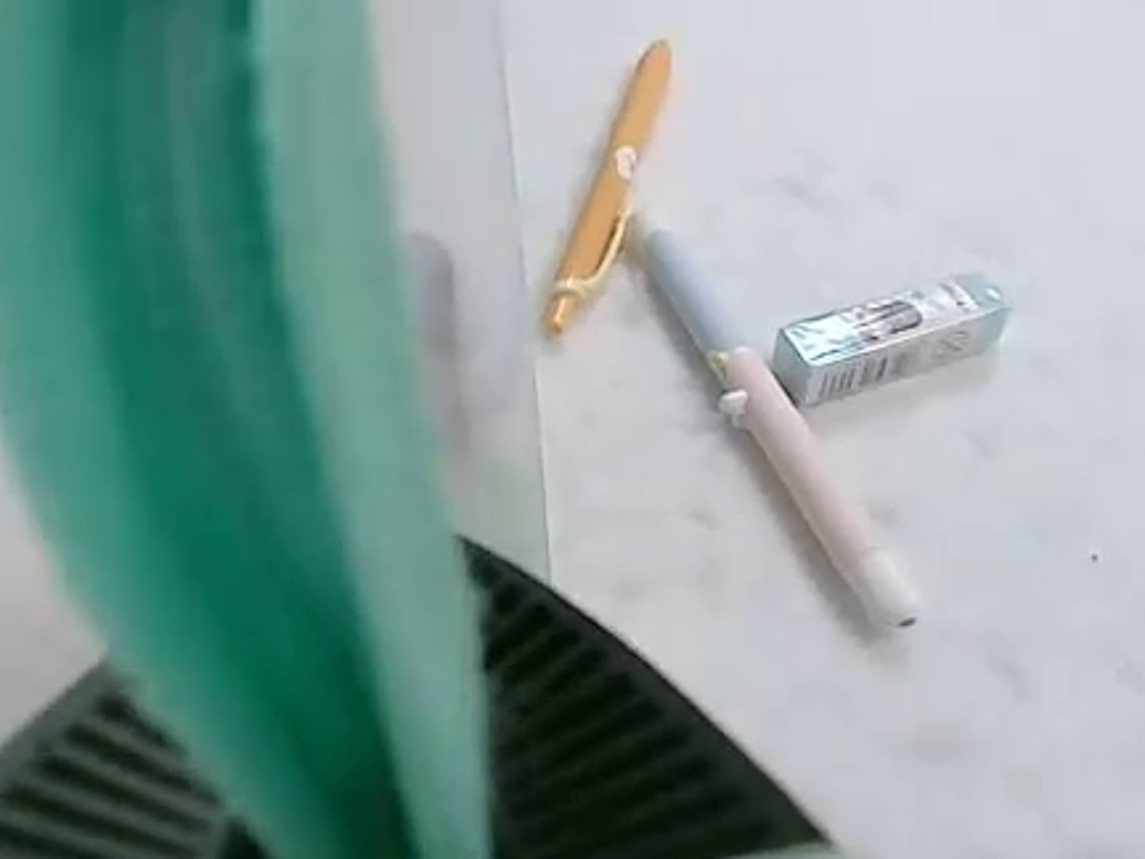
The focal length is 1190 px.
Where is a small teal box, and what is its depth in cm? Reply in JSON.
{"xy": [886, 335], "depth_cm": 30.4}
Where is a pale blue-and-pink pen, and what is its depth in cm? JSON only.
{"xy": [780, 438], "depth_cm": 29.1}
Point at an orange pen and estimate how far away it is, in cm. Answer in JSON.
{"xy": [613, 181], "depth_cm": 36.3}
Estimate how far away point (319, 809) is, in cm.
9.0
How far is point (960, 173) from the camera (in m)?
0.367
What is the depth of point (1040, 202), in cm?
35.5
